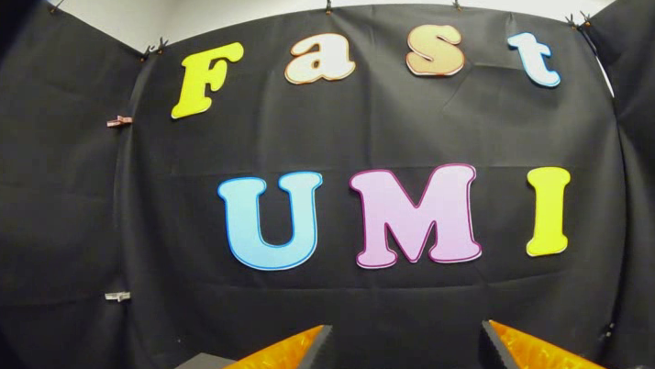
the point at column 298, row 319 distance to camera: 83.1 centimetres
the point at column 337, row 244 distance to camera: 84.7 centimetres
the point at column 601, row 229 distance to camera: 65.5 centimetres
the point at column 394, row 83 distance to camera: 91.5 centimetres
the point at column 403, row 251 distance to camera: 79.3 centimetres
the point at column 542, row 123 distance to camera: 77.5 centimetres
